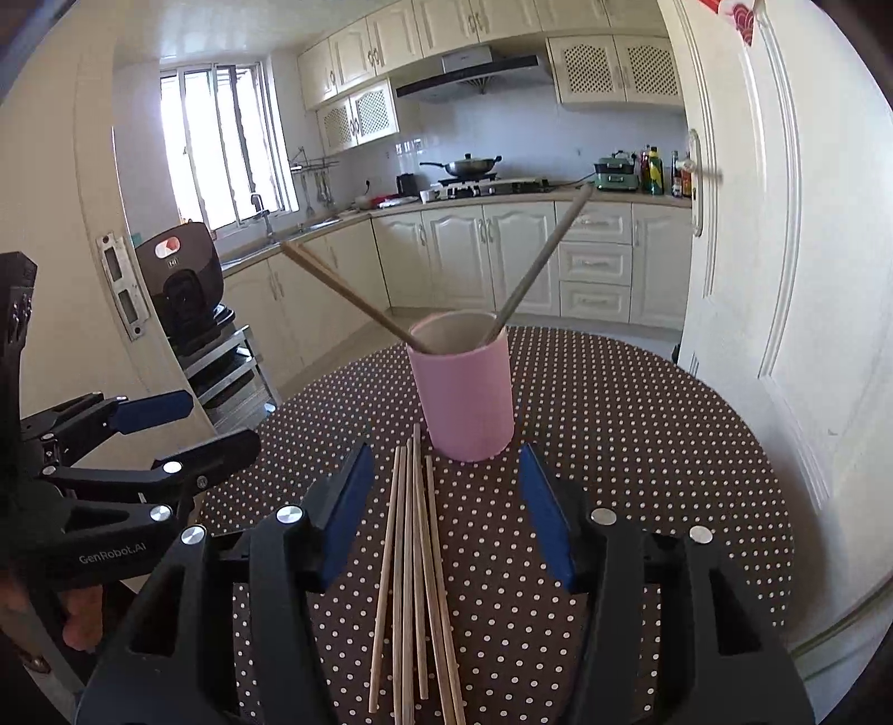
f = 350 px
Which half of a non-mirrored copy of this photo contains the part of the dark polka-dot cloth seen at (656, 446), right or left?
Right.
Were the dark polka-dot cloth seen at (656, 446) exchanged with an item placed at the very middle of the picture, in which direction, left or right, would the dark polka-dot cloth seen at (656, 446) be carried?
Left.
